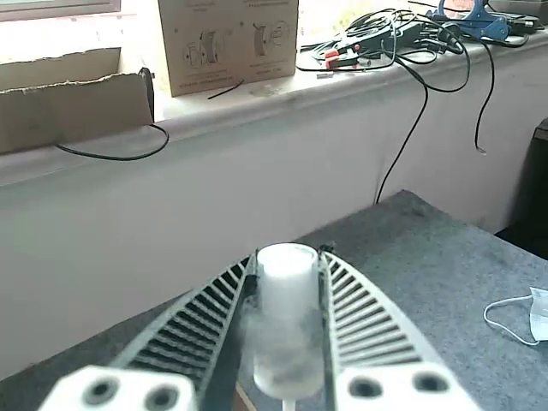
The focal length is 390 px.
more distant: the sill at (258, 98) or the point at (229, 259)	The point at (229, 259).
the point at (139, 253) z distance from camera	48.5 centimeters.
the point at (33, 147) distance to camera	34.6 centimeters.
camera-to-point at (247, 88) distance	51.7 centimeters.
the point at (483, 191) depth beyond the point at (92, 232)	57.4 centimeters.
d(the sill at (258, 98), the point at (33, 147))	25.4 centimeters.
